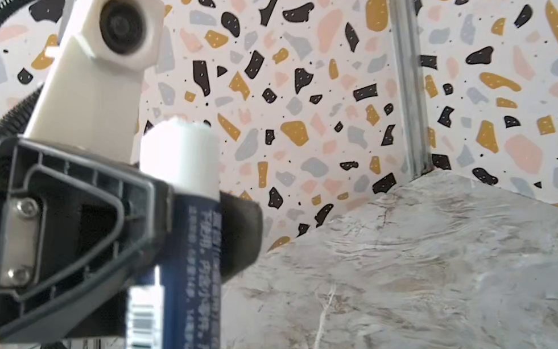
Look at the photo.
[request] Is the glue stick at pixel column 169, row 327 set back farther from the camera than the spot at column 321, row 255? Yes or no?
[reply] No.
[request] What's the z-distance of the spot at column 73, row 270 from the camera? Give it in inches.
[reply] Approx. 3.8 inches.
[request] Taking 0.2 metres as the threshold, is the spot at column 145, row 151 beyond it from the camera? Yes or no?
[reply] No.
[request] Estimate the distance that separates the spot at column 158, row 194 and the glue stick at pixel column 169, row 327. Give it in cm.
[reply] Approx. 3.0 centimetres.
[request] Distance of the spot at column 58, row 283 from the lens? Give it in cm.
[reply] Approx. 10.0 centimetres.
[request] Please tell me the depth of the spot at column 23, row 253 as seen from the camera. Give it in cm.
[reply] Approx. 11.6 centimetres.
